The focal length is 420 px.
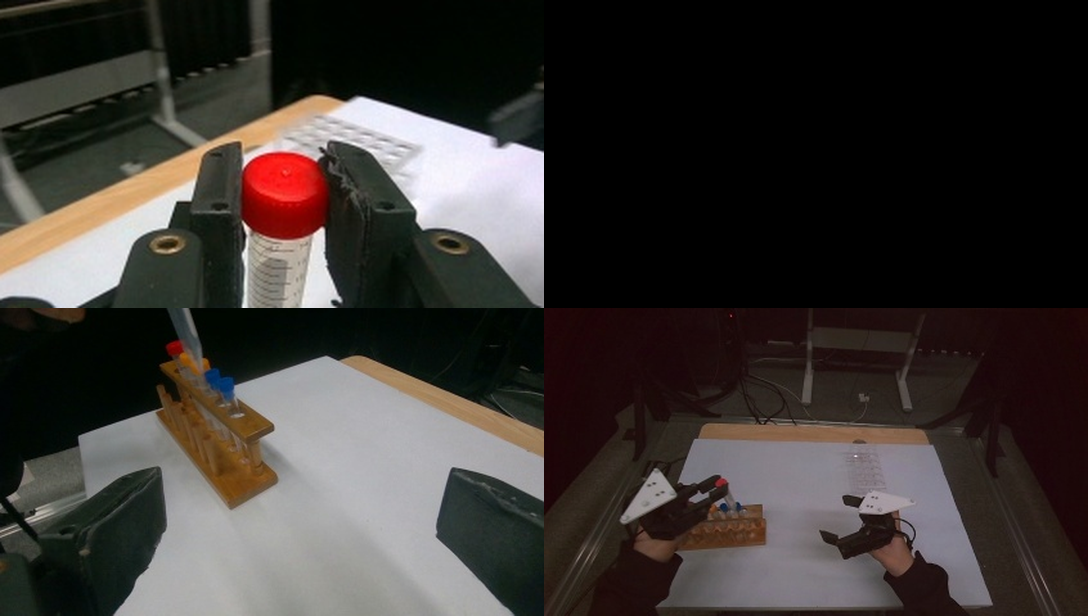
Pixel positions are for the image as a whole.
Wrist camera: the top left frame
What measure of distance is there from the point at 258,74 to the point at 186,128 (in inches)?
33.76

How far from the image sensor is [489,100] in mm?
1032

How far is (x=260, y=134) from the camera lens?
71.1cm

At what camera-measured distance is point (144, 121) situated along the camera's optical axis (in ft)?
7.067

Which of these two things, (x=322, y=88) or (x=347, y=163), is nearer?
(x=347, y=163)

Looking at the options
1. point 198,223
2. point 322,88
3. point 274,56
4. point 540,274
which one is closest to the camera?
point 198,223

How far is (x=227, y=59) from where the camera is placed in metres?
2.754

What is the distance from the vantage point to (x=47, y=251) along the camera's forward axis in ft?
1.543

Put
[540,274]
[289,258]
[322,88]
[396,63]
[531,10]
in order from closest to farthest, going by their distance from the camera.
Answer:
[289,258], [540,274], [531,10], [396,63], [322,88]

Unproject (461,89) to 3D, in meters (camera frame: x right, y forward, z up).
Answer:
(0.467, 1.077, 0.158)

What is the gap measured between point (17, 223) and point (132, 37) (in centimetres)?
111.0

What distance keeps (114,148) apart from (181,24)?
2.984ft

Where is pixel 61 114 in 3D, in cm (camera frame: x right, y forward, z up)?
(-112.3, 216.4, 20.6)

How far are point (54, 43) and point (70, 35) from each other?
80 mm

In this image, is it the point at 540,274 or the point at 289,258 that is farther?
the point at 540,274

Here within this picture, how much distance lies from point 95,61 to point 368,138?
6.227 feet

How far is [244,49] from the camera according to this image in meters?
2.832

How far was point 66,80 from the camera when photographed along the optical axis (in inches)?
66.12

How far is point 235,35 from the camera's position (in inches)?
107.43

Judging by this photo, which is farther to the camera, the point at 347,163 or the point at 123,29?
the point at 123,29

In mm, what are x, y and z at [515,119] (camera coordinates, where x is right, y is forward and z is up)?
(166, 298, 24)

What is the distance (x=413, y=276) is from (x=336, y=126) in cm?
47.6

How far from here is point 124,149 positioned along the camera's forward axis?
189.6 cm
